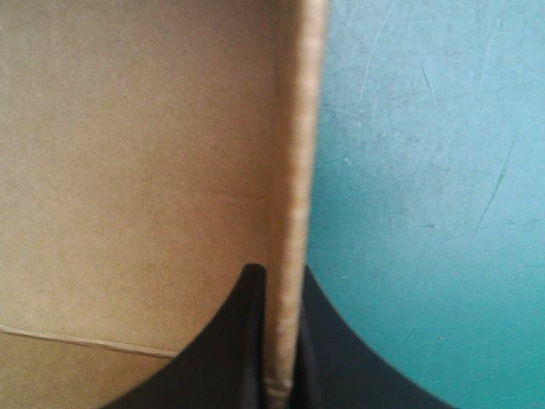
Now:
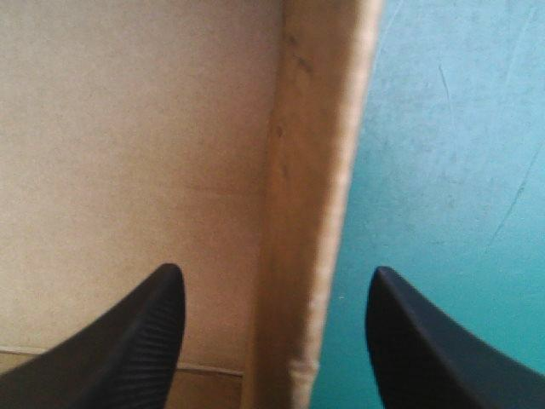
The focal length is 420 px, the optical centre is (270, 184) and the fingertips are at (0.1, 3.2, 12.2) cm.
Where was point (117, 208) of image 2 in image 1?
[140, 209]
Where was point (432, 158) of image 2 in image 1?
[420, 147]
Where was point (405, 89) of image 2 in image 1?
[394, 88]
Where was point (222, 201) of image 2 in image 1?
[236, 204]
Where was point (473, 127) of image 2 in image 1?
[455, 120]
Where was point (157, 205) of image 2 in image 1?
[176, 207]
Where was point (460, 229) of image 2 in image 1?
[449, 212]
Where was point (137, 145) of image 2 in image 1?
[156, 150]
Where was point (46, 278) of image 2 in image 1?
[78, 272]
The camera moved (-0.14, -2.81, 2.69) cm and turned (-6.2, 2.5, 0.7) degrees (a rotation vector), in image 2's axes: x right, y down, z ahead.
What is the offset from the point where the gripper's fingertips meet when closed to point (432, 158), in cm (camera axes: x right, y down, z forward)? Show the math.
Same point in image 1: (420, 147)
Lens distortion: small
Corrected for the turn = (420, 147) rotated by (6.2, -2.5, -0.7) degrees = (401, 100)
Disparity in y = 100 - 158 = -58 px
Pixels from centre = 100 - 184 = -84 px
Depth = (focal length * move down - pixels from centre * move ahead) / disparity = (420 * (-2.81) - (-84) * 2.69) / (-58) = (-1180.2 - (-225.96)) / (-58) = -954.24 / (-58) = 16.5 cm
Right of the camera = (x - centre x) * depth / focal length = (432 - 270) * 16.5 / 420 = 6.4 cm
Down from the camera = (y - centre y) * depth / focal length = (158 - 184) * 16.5 / 420 = -1.0 cm
From the fingertips = (right, down, depth) - fingertips = (6.4, -1.0, 16.5) - (0.1, 3.2, 12.2) = (6.3, -4.2, 4.3) cm
Would closing now pinch that exact spot? no
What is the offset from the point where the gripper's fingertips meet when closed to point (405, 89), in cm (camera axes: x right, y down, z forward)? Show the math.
Same point in image 1: (394, 88)
Lens distortion: small
Corrected for the turn = (394, 88) rotated by (6.2, -2.5, -0.7) degrees = (376, 39)
Disparity in y = 39 - 89 = -50 px
Pixels from centre = 39 - 184 = -145 px
Depth = (focal length * move down - pixels from centre * move ahead) / disparity = (420 * (-2.81) - (-145) * 2.69) / (-50) = (-1180.2 - (-390.05)) / (-50) = -790.15 / (-50) = 15.8 cm
Right of the camera = (x - centre x) * depth / focal length = (405 - 270) * 15.8 / 420 = 5.1 cm
Down from the camera = (y - centre y) * depth / focal length = (89 - 184) * 15.8 / 420 = -3.6 cm
From the fingertips = (right, down, depth) - fingertips = (5.1, -3.6, 15.8) - (0.1, 3.2, 12.2) = (5.0, -6.8, 3.6) cm
Would closing now pinch that exact spot? no
